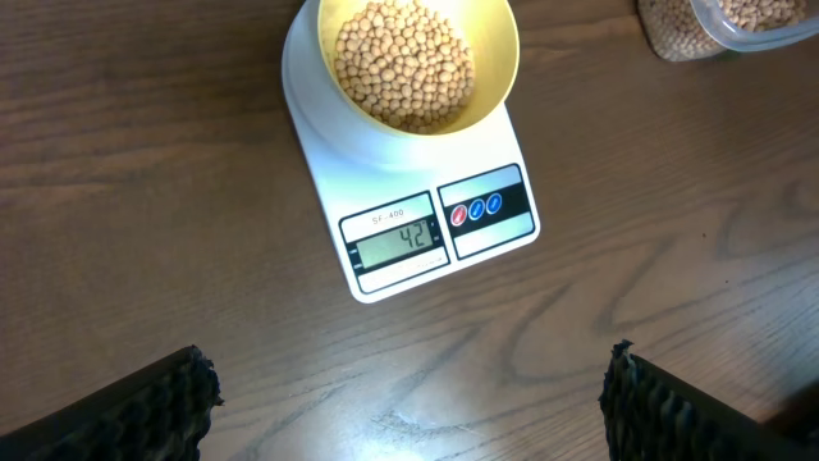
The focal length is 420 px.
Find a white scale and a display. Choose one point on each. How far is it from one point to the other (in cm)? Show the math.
White scale: pixel (428, 200), depth ≈ 29.4 cm
Display: pixel (402, 241), depth ≈ 29.1 cm
Gap in the image plane ≈ 3.4 cm
Depth gap = 29.4 − 29.1 = 0.3 cm
Distance = √(gap in the image plane² + depth gap²) = √(3.4² + 0.3²) = 3.4 cm
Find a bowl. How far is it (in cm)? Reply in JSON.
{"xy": [490, 21], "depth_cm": 26.2}
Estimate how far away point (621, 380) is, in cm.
9.3
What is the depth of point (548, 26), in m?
0.351
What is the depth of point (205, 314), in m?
0.276
